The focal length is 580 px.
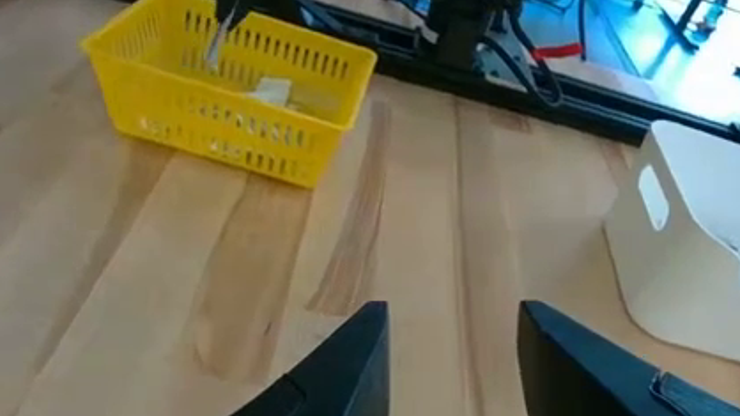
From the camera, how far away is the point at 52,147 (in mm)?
340

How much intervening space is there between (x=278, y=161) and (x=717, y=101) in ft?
11.585

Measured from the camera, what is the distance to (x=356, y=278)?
1.041ft

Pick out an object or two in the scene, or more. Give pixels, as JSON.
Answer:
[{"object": "yellow tray", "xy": [232, 87]}]

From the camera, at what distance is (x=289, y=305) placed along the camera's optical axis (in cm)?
29.2

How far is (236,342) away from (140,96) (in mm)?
156

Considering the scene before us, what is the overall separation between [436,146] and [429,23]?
129mm

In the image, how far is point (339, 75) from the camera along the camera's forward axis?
41.8 cm

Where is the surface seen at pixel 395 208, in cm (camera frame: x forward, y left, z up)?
(37.5, -1.7, 0.0)

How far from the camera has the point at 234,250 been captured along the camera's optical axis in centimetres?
31.2

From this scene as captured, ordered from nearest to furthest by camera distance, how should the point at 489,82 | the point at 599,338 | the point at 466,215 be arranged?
the point at 599,338, the point at 466,215, the point at 489,82

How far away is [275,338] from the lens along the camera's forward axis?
275 millimetres

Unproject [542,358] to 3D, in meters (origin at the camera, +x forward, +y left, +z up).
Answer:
(0.090, -0.028, -0.024)

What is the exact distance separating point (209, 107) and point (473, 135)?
22.6cm

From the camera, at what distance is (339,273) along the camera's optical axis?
1.042ft

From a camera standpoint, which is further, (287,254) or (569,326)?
(287,254)

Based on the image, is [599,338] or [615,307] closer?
[599,338]

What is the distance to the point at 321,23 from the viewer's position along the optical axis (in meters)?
0.488
